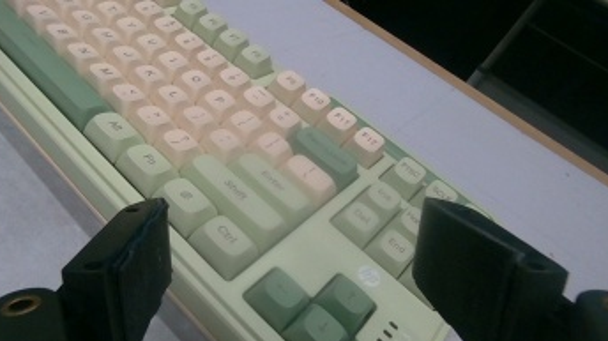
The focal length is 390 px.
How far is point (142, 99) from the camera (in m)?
0.18
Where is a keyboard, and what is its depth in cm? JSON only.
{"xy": [159, 106], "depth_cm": 18.7}
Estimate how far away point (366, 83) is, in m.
0.34
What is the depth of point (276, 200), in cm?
16.5
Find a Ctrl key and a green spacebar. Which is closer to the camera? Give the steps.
Ctrl key: at (220, 241), depth ≈ 14.4 cm
Green spacebar: at (46, 68), depth ≈ 17.7 cm
Depths: 14.4 < 17.7
Closer to the camera: Ctrl key
